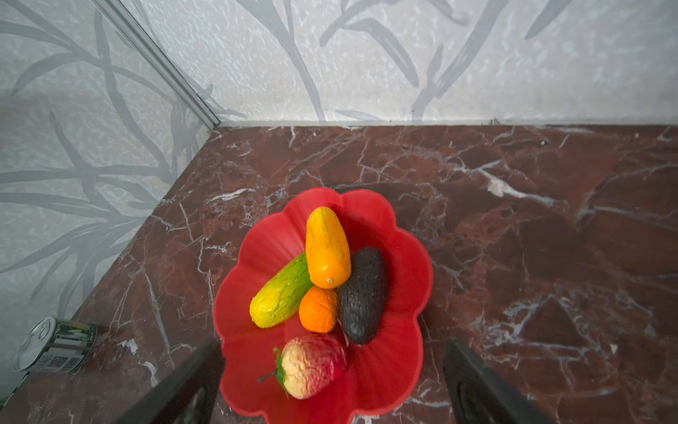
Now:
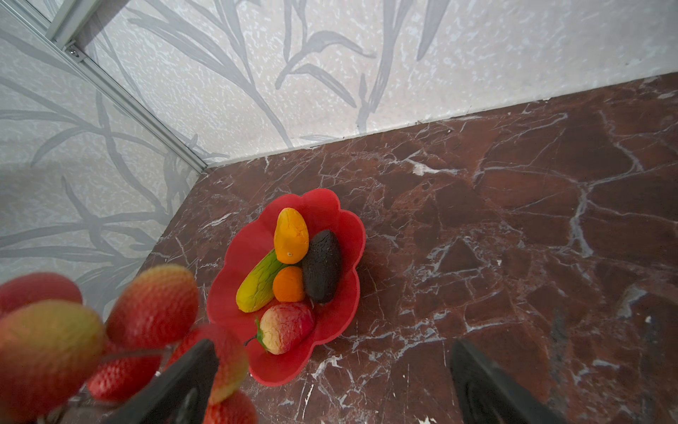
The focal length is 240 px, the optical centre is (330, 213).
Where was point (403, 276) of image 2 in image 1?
[469, 330]
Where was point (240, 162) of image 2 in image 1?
[260, 127]
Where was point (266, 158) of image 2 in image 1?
[292, 129]
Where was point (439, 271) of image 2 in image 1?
[521, 336]
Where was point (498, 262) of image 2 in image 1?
[612, 347]
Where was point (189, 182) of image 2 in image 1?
[198, 138]
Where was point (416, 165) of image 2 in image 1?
[493, 181]
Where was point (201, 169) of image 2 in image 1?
[213, 125]
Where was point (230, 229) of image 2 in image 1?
[244, 209]
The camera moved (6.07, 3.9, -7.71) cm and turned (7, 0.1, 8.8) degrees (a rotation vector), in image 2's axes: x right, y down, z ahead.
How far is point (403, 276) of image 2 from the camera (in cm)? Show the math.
Same point in image 1: (469, 330)
Lens distortion: small
Without the rotation = (469, 330) rotated by (-7, -0.1, -8.8) degrees = (497, 344)
Disparity in x = 497 − 403 = 94 px
Pixels from centre = 497 − 330 = 167 px
Depth = (focal length × move right − pixels from centre × move ahead) ÷ disparity = (240 × 6.07 − 167 × (-7.71)) ÷ 94 = (1456.8 − (-1287.57)) ÷ 94 = 2744.37 ÷ 94 = 29.2 cm
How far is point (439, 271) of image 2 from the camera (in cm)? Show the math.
Same point in image 1: (521, 336)
Lens distortion: small, but non-square pixels can throw off triangulation
Depth by eye ≈ 28.1 cm
